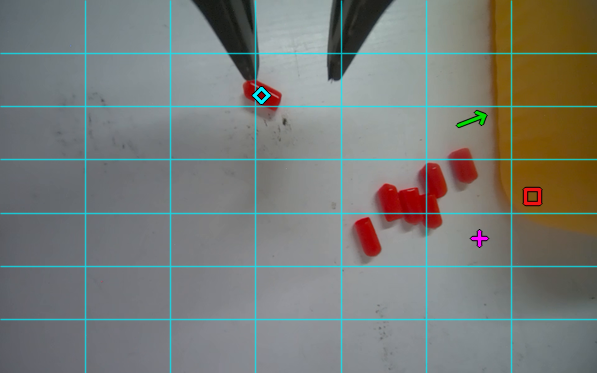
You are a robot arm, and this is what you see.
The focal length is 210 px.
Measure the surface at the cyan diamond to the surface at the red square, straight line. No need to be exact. 0.19 m.
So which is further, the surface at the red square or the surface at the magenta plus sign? The surface at the magenta plus sign.
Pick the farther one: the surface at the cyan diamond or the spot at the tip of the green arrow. The spot at the tip of the green arrow.
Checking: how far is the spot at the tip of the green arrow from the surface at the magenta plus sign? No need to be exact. 0.09 m.
